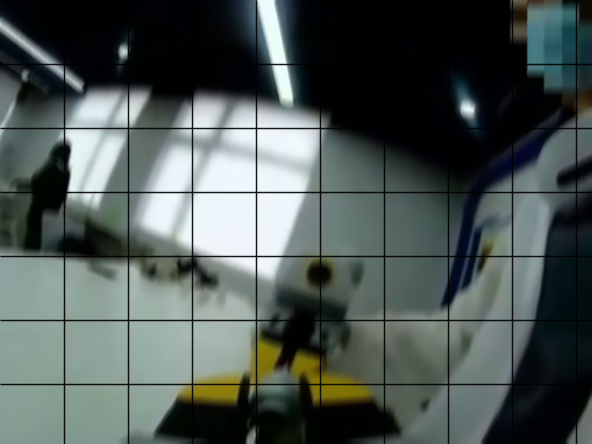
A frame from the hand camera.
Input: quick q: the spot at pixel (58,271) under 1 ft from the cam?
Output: Nope.
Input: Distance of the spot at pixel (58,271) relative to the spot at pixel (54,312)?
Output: roughly 1.4 ft
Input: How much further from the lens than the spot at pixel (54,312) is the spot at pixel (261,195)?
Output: The spot at pixel (261,195) sits 6.8 ft further back.
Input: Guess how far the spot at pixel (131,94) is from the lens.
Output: 9.5 ft.
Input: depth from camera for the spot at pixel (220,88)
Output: Somewhere near 9.3 ft.
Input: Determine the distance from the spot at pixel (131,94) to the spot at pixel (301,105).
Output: Estimated: 7.5 ft.
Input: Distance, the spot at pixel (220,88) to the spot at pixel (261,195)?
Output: My estimate is 4.7 ft.
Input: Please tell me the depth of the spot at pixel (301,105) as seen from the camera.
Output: That's 9.0 ft.
